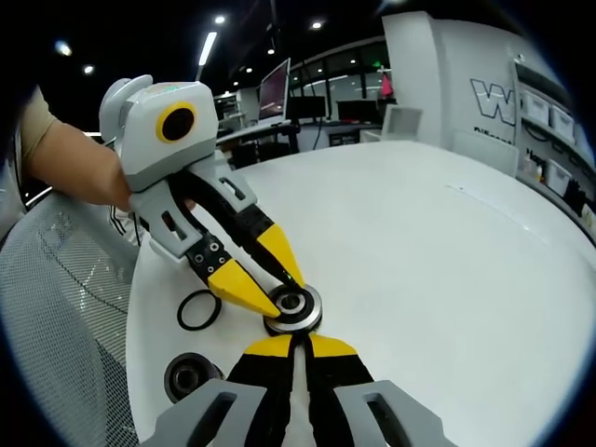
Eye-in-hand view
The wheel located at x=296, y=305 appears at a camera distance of 12.4 cm.
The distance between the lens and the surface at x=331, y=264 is 18.1 cm.
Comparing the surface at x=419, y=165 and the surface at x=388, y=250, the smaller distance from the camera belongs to the surface at x=388, y=250.
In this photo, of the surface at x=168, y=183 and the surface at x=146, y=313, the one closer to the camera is the surface at x=168, y=183.
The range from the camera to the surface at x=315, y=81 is 324.0 cm.
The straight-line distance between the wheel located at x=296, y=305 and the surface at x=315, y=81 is 459.3 cm.
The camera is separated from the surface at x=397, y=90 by 156.2 cm.
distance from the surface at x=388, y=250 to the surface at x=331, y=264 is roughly 6.3 cm
